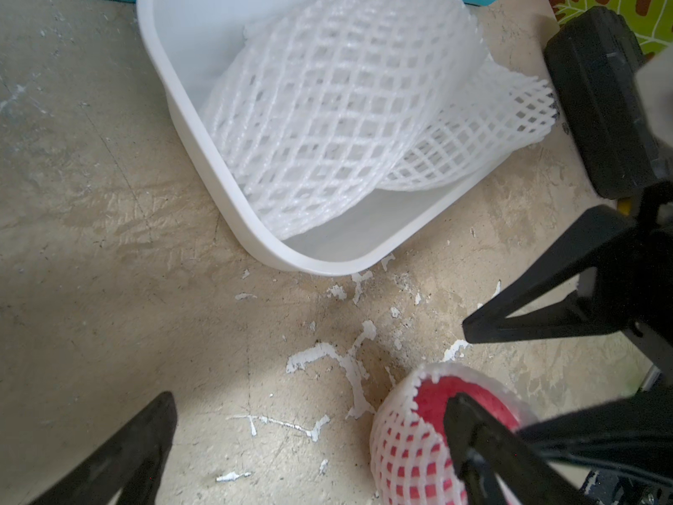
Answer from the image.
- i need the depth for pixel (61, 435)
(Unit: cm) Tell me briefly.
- That's 11.6 cm.
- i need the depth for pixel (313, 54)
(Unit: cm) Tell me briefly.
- That's 11.2 cm.
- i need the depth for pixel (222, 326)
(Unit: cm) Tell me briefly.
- That's 15.8 cm.
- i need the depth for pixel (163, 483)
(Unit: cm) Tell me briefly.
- That's 13.2 cm.
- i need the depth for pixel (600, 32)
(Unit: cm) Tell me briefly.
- That's 40.7 cm.
